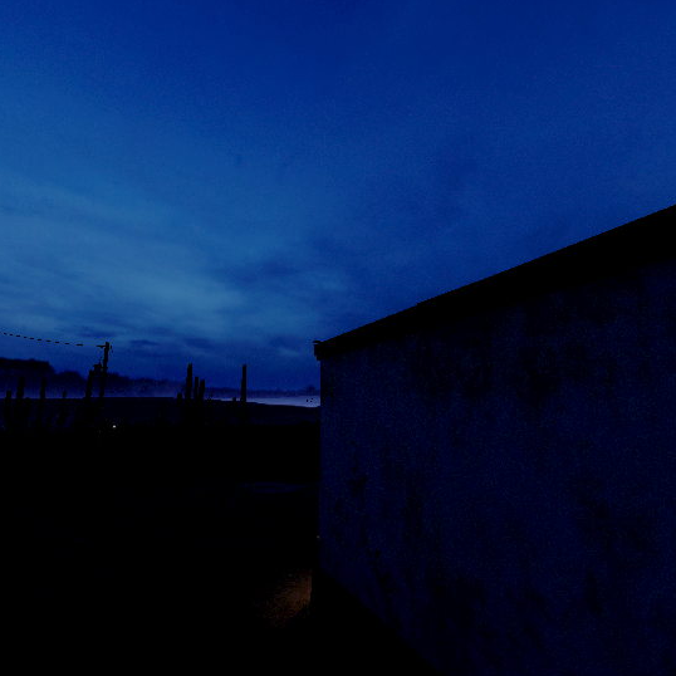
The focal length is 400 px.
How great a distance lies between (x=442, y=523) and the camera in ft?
12.4

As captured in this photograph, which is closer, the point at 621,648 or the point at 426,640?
the point at 621,648

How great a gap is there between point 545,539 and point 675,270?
6.41ft

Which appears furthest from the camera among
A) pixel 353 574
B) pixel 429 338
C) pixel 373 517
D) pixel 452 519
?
pixel 353 574

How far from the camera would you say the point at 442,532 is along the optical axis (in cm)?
378

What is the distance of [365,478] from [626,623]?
3176 mm

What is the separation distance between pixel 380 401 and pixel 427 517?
4.72 feet

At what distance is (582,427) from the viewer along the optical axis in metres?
2.59

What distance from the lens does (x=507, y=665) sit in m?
3.03

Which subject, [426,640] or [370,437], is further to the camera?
[370,437]

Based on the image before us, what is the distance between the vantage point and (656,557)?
7.12 ft

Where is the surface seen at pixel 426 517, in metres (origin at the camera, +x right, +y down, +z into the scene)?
(0.91, 1.78, 4.01)

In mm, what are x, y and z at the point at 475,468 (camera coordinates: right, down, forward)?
(1215, 1125, 3447)

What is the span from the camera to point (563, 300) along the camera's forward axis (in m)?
2.77

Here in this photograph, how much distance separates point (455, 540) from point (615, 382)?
6.77 ft

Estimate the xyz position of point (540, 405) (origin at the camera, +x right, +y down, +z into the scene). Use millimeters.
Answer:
(1511, 496, 2892)

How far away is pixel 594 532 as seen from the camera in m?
2.48

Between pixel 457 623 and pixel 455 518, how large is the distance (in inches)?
34.1

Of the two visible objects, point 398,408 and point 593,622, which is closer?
point 593,622

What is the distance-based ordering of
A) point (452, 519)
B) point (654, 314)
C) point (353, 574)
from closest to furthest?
1. point (654, 314)
2. point (452, 519)
3. point (353, 574)

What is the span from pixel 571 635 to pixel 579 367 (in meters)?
1.74

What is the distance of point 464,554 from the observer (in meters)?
3.51

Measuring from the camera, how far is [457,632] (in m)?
3.52
